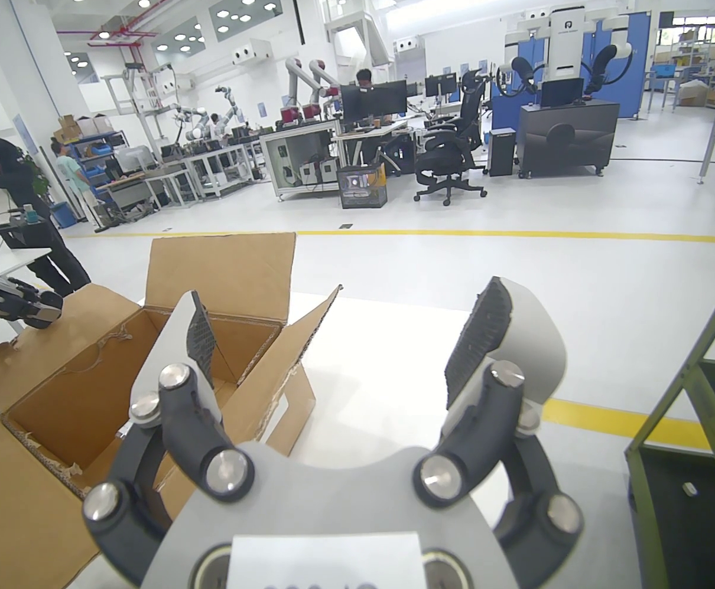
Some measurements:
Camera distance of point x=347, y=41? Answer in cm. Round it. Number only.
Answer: 509
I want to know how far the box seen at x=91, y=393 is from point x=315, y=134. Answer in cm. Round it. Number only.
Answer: 406
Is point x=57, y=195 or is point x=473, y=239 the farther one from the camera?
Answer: point x=57, y=195
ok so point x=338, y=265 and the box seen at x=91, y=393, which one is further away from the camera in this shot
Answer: point x=338, y=265
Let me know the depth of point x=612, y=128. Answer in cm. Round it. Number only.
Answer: 275
